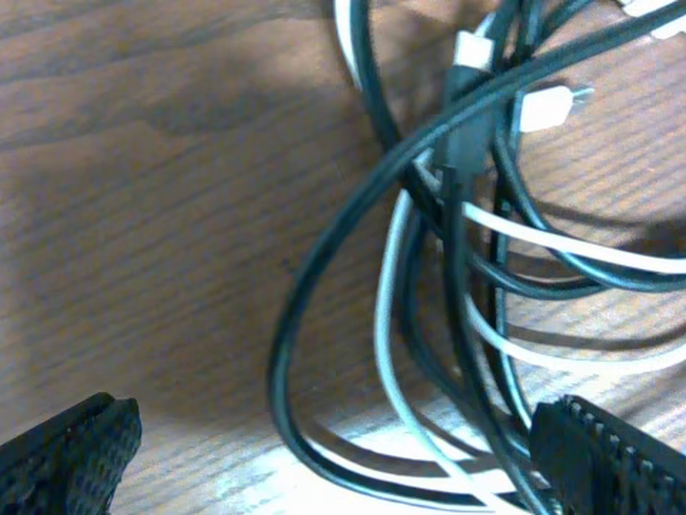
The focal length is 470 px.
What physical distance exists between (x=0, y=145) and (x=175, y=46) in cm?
4.7

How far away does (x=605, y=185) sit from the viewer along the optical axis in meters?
0.122

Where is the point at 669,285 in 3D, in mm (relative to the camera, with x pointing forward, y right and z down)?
(114, 81, 7)

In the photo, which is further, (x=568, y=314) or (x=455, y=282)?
(x=568, y=314)

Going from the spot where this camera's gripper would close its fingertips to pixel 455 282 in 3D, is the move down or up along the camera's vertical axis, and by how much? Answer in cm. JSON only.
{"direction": "up", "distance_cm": 2.8}

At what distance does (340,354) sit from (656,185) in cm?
9.5

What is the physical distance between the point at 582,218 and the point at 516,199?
29 millimetres

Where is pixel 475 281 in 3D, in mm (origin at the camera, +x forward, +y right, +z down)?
(118, 33, 6)

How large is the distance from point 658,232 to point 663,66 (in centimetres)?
4.4

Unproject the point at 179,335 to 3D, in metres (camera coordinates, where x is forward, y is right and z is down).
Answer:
(0.114, -0.040, 0.019)

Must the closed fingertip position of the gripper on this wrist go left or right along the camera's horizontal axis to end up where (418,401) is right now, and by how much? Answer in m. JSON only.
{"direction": "right", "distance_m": 0.021}

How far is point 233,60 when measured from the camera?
0.370 feet

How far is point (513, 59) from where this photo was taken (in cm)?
10.8

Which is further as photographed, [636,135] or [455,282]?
[636,135]

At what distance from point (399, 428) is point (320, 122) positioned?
3.15 inches

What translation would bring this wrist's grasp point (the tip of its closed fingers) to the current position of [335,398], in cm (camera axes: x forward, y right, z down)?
(2.2, 0.0, 0.2)

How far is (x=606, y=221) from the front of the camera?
0.402 ft

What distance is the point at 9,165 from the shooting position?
0.356 feet

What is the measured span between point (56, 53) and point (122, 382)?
0.264 ft

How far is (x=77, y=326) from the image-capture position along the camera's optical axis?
0.111 meters

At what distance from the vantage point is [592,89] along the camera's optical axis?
121mm

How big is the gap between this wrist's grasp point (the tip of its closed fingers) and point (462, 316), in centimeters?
3.5

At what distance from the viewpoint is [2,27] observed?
10.8 centimetres

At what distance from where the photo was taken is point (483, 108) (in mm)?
94
